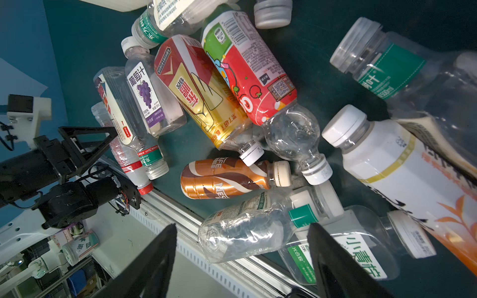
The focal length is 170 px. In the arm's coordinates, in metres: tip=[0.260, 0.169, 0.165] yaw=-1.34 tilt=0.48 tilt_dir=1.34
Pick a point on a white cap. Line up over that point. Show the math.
White cap: pixel (346, 121)
Spot straight below the gripper: (287, 154)
Gap right in the image ≈ 0.058 m
Gap up in the image ≈ 0.052 m
Image right, in the arm's axes = (cos(yaw), sin(yaw)) = (cos(-1.34), sin(-1.34)) = (0.229, -0.973)
Image up, in the arm's axes = (-sin(yaw), cos(yaw)) = (0.973, 0.229)
Move = gap right × image right + gap up × image up = 0.058 × (0.229, -0.973) + 0.052 × (0.973, 0.229) = (0.064, -0.045) m
New position = tip + move = (0.260, 0.169) + (0.064, -0.045) = (0.324, 0.124) m
Distance to move = √(0.064² + (-0.045)²) = 0.078 m
Lined up already (within 0.02 m)? 0.078 ≥ 0.02, so no
